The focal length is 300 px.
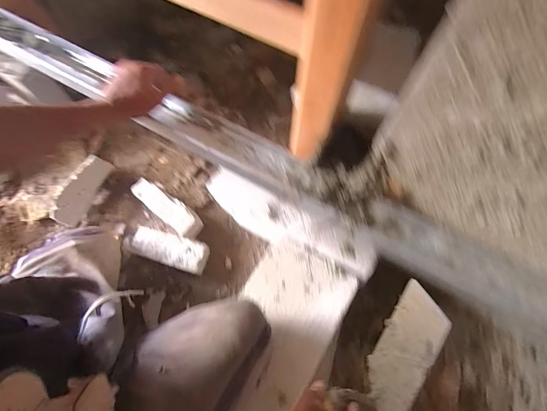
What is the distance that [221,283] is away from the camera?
752 millimetres

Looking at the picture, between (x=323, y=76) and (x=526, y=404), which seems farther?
(x=526, y=404)

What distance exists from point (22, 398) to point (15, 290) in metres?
0.275

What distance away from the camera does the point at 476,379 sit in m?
0.670

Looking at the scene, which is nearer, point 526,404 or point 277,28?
point 277,28

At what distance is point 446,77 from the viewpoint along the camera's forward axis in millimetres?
274

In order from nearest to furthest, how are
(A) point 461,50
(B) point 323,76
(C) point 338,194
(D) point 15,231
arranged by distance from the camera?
(A) point 461,50
(B) point 323,76
(C) point 338,194
(D) point 15,231

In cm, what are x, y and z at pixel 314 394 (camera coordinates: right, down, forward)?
(4.7, 21.5, 33.8)

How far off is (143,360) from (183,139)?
13.60 inches

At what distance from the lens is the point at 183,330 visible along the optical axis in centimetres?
46.4

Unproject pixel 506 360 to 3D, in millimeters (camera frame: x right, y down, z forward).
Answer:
(522, 348, 663)

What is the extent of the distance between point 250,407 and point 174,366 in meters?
0.213

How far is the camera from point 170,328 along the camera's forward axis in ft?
1.554

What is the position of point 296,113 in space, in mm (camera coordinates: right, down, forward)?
(33, -127, 411)

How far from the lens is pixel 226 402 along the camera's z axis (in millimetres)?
447

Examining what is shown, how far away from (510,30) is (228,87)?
89.3 centimetres

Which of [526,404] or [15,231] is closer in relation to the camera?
[526,404]

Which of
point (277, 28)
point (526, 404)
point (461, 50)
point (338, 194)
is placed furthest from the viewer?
point (526, 404)

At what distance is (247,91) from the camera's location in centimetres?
99.7

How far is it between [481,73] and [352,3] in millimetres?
126

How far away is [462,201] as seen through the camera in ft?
1.315

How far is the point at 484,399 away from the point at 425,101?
28.04 inches

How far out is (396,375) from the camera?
0.309 m
